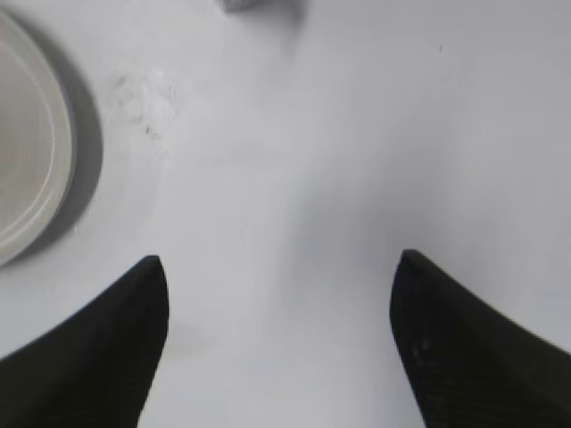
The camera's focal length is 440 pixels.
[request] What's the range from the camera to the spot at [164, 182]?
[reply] About 12.6 in
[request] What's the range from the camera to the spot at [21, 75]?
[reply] About 11.5 in
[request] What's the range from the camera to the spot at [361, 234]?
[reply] About 13.1 in
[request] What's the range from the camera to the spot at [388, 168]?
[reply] About 12.9 in
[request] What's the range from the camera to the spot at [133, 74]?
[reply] About 12.1 in
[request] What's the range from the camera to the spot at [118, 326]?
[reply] About 3.4 in
